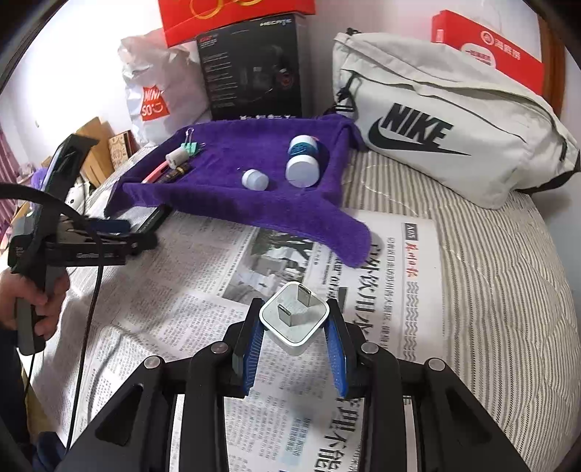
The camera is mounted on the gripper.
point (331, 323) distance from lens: 9.8 cm
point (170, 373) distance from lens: 6.4 cm
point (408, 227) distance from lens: 19.3 cm
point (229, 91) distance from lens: 38.4 cm
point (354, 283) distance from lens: 16.9 cm
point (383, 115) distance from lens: 25.0 cm
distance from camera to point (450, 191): 24.5 cm
